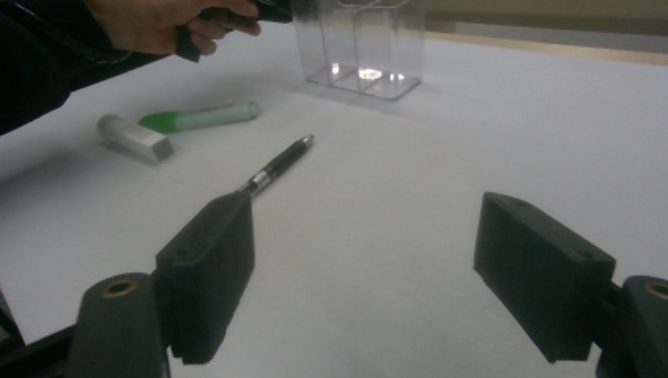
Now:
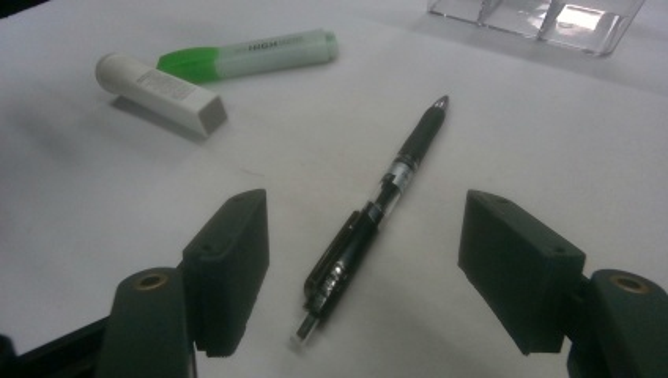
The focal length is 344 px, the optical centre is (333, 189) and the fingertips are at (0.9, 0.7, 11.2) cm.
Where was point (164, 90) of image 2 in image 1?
[135, 134]
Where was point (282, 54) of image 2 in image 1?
[220, 114]
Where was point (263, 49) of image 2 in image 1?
[208, 111]
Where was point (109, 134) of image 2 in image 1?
[99, 163]
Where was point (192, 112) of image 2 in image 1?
[148, 146]
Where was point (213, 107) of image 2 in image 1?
[162, 144]
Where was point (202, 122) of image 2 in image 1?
[154, 152]
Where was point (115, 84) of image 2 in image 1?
[107, 132]
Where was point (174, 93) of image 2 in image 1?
[140, 136]
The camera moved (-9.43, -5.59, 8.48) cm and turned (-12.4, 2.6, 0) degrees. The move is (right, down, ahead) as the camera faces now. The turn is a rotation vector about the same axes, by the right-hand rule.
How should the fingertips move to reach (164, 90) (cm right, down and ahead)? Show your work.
Match in image 1: (135, 134)
Lens distortion: small
Without the rotation = (135, 134) rotated by (12.4, -2.6, 0) degrees = (100, 51)
Parallax in x = 100 - 164 = -64 px
Pixels from centre = 100 - 333 = -233 px
Depth = (focal length · move right - pixels from centre · move ahead) / parallax = (344 · (-9.43) - (-233) · 8.48) / (-64) = (-3243.92 - (-1975.84)) / (-64) = -1268.08 / (-64) = 19.8 cm
Right of the camera = (x - centre x) · depth / focal length = (164 - 333) · 19.8 / 344 = -9.7 cm
Down from the camera = (y - centre y) · depth / focal length = (90 - 189) · 19.8 / 344 = -5.7 cm
Offset = (right, down, depth) - fingertips = (-9.7, -5.7, 19.8) - (0.9, 0.7, 11.2) = (-10.6, -6.4, 8.6) cm
Between the fingers? no
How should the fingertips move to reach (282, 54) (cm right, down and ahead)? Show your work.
Match in image 1: (220, 114)
Lens distortion: small
Without the rotation = (220, 114) rotated by (12.4, -2.6, 0) degrees = (193, 29)
Parallax in x = 193 - 282 = -89 px
Pixels from centre = 193 - 333 = -140 px
Depth = (focal length · move right - pixels from centre · move ahead) / parallax = (344 · (-9.43) - (-140) · 8.48) / (-89) = (-3243.92 - (-1187.2)) / (-89) = -2056.72 / (-89) = 23.1 cm
Right of the camera = (x - centre x) · depth / focal length = (282 - 333) · 23.1 / 344 = -3.4 cm
Down from the camera = (y - centre y) · depth / focal length = (54 - 189) · 23.1 / 344 = -9.1 cm
Offset = (right, down, depth) - fingertips = (-3.4, -9.1, 23.1) - (0.9, 0.7, 11.2) = (-4.3, -9.8, 11.9) cm
Between the fingers? no
